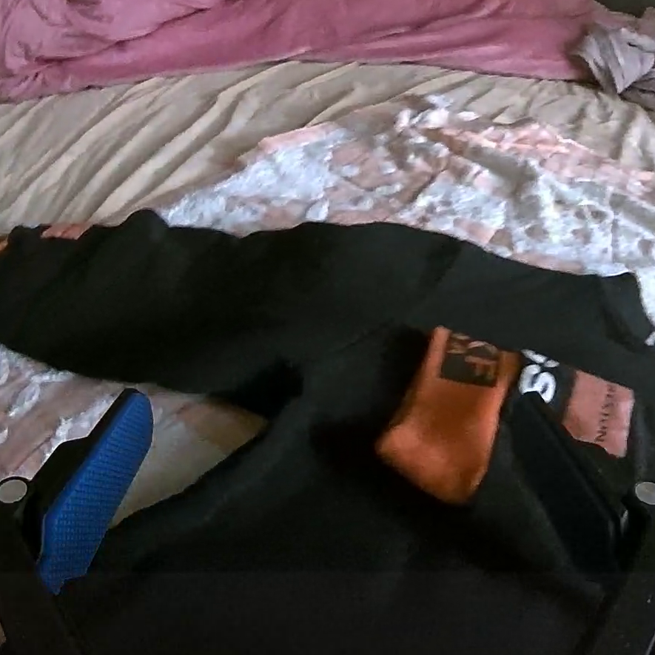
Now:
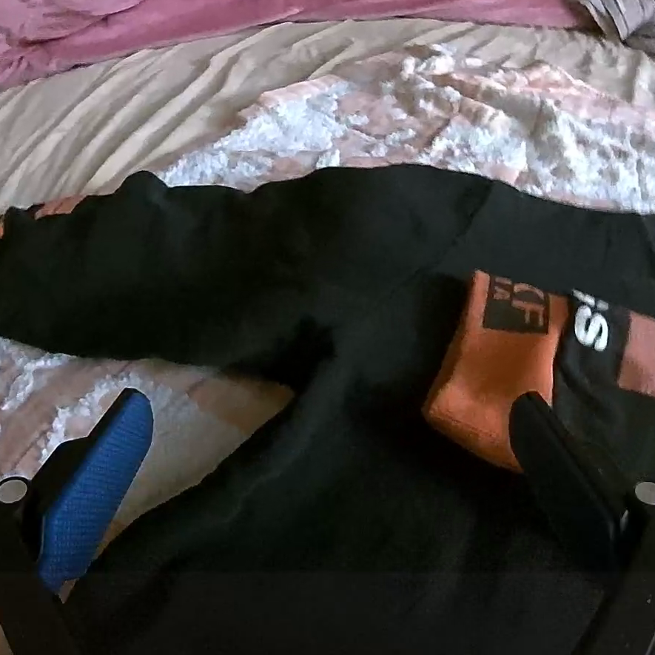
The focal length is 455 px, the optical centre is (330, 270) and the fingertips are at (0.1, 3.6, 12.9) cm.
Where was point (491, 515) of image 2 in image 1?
[429, 539]
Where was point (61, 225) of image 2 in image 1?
[67, 250]
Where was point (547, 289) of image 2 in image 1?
[501, 346]
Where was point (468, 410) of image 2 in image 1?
[415, 449]
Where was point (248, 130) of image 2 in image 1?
[246, 175]
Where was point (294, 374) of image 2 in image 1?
[267, 405]
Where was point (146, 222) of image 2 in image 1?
[145, 256]
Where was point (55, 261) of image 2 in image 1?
[59, 283]
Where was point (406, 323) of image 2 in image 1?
[369, 368]
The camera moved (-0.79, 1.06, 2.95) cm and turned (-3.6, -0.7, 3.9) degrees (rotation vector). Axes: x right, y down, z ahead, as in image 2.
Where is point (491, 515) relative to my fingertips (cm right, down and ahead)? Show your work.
Match in image 1: (429, 539)
Lens distortion: too large to triangulate
Estimated depth ≈ 14.0 cm
Right of the camera ≈ 5.8 cm
Down from the camera ≈ 8.9 cm
Offset = (right, down, depth) - fingertips = (5.8, 8.9, 14.0) - (0.1, 3.6, 12.9) = (5.7, 5.3, 1.1) cm
Between the fingers? no
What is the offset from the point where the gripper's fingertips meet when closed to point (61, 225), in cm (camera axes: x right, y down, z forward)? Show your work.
Match in image 1: (67, 250)
Lens distortion: too large to triangulate
Estimated depth ≈ 25.0 cm
Right of the camera ≈ -17.0 cm
Down from the camera ≈ -2.9 cm
Offset = (right, down, depth) - fingertips = (-17.0, -2.9, 25.0) - (0.1, 3.6, 12.9) = (-17.1, -6.5, 12.1) cm
Between the fingers? no
